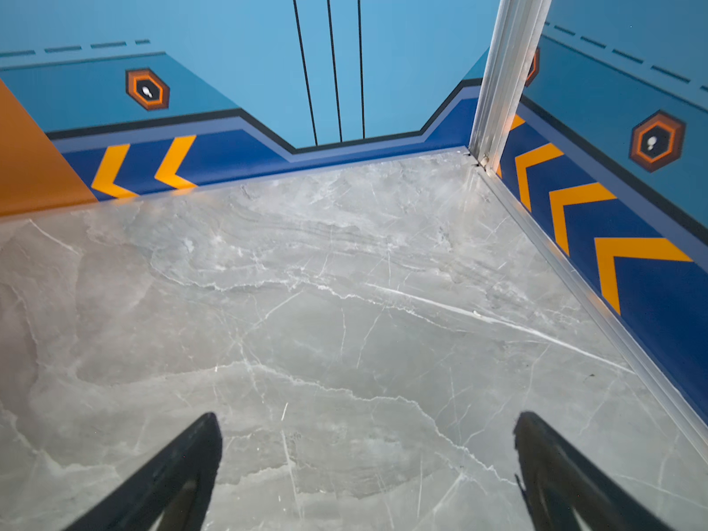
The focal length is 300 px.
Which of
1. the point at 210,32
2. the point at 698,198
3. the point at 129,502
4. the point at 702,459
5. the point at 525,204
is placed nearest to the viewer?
the point at 129,502

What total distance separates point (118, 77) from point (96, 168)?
13.0 centimetres

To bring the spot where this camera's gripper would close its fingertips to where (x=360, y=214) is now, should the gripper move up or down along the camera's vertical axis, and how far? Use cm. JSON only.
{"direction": "up", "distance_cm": 10.7}

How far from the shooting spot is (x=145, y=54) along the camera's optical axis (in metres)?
0.34

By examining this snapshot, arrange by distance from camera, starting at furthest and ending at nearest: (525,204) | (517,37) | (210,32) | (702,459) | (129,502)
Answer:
1. (525,204)
2. (517,37)
3. (210,32)
4. (702,459)
5. (129,502)

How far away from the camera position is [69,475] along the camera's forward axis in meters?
0.22

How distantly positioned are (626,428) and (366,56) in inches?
17.16

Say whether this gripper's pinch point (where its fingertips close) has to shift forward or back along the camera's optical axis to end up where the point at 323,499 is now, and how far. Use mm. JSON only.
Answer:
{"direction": "forward", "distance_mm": 102}

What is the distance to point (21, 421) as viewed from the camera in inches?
9.53

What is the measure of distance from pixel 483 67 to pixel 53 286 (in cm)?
57.8

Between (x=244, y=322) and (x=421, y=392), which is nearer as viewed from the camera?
(x=421, y=392)

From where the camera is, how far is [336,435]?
0.22m

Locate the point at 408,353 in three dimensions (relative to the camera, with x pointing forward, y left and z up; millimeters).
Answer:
(253, -47, -70)

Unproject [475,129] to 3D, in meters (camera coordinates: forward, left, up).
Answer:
(0.464, -0.196, 0.205)

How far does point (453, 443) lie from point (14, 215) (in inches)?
22.56

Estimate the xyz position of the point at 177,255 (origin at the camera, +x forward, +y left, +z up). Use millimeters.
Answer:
(341, 195, 10)

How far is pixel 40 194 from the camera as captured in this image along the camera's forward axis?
42.6cm

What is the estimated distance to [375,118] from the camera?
0.43 meters

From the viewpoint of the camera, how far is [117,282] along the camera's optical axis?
32.2cm

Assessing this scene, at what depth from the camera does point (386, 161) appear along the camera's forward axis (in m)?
0.44

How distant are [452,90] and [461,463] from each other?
433 mm

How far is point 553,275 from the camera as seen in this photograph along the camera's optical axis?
0.29 meters

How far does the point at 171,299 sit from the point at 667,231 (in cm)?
46.6

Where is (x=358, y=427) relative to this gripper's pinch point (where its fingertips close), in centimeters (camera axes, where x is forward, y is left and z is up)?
(12.7, -0.1, -6.3)

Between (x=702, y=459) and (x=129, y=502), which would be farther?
(x=702, y=459)

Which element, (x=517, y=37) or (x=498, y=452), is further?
(x=517, y=37)

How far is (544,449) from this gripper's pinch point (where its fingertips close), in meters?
0.05
